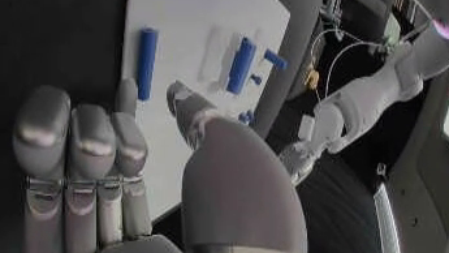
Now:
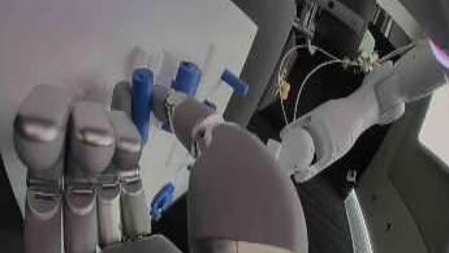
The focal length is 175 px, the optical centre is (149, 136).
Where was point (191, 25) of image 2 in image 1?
[245, 11]
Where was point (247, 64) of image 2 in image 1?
[282, 48]
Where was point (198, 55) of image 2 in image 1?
[249, 34]
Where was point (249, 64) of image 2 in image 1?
[283, 48]
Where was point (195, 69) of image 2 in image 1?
[251, 43]
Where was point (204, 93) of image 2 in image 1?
[253, 66]
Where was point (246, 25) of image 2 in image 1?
[280, 11]
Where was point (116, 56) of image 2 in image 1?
[202, 29]
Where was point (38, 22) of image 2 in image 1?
out of view
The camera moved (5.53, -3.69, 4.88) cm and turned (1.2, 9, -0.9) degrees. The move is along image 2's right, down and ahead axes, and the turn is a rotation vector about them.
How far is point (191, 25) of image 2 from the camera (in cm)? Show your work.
In image 1: (245, 11)
Lens distortion: too large to triangulate
Depth by eye ≈ 16.2 cm
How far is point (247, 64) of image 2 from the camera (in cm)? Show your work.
In image 1: (282, 48)
Lens distortion: too large to triangulate
Depth by eye ≈ 33.5 cm
